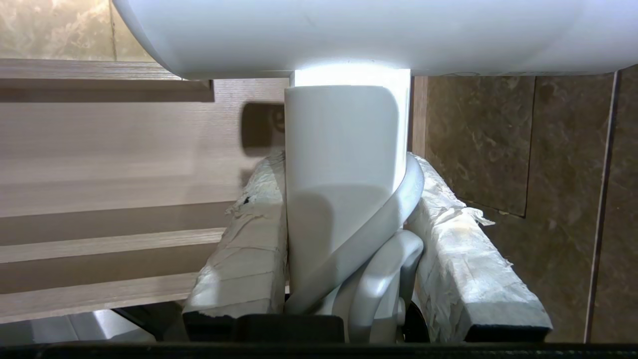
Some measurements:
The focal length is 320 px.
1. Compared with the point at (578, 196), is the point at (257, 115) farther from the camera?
Yes
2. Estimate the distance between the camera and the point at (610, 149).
Estimated at 29.9 cm.
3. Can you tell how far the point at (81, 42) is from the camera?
Around 62.3 cm.
